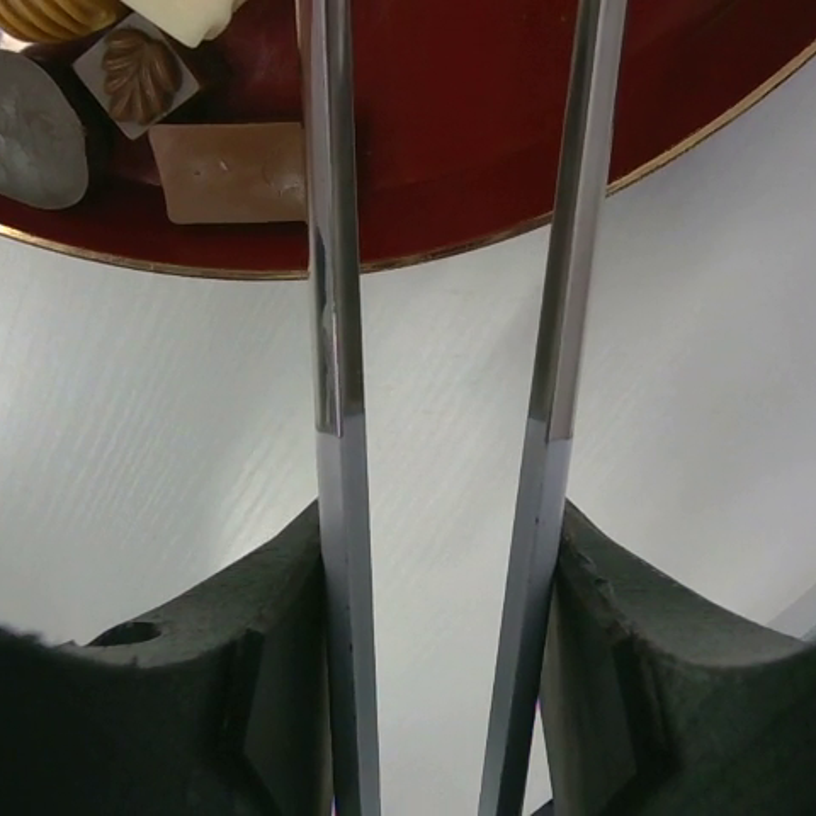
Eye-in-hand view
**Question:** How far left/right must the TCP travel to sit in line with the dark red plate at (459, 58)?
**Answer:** 0.4 centimeters to the right

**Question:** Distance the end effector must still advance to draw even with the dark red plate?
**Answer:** 7.5 centimeters

